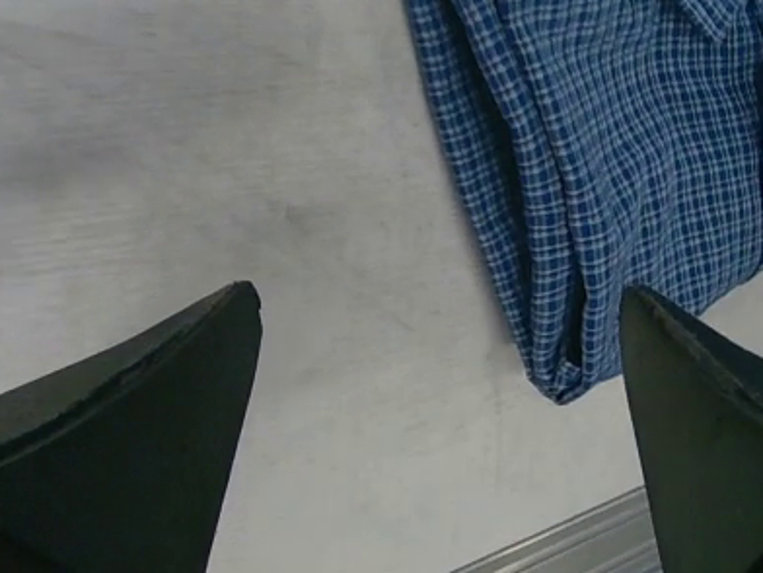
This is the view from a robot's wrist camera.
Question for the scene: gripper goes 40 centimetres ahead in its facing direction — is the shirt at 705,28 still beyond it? No
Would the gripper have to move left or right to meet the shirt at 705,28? Right
